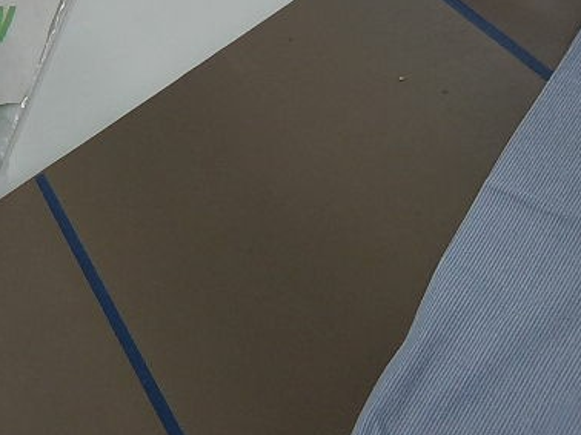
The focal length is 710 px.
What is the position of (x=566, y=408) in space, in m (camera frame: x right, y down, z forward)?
(0.177, 0.122, 0.474)

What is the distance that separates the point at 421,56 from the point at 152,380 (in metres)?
0.352

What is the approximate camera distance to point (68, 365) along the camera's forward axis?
0.566m

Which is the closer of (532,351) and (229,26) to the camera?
(532,351)

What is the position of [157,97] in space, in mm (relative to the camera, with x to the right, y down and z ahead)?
(-126, -113, 667)

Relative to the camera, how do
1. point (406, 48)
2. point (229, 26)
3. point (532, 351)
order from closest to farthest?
point (532, 351) < point (406, 48) < point (229, 26)

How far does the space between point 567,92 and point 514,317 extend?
0.639 feet

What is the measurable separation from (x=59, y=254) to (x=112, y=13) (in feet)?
1.292

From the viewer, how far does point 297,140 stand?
0.612 metres

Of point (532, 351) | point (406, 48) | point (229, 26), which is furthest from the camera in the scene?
point (229, 26)

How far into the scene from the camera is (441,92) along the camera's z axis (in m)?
0.602

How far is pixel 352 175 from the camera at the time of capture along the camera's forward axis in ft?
1.921

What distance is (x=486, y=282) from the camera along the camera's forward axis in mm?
523

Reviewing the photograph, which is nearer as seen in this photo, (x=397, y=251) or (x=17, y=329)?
(x=397, y=251)

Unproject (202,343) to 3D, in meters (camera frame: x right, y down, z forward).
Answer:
(-0.068, 0.096, 0.550)

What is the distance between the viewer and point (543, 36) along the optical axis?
604 mm

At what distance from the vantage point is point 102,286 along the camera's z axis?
59.1 centimetres

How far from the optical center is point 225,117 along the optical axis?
2.098ft

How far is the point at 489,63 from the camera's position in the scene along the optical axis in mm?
604

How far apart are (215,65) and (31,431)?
353 millimetres

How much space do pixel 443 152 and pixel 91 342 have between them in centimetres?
31.9

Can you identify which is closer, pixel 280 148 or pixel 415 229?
pixel 415 229

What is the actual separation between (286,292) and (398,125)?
0.557 feet
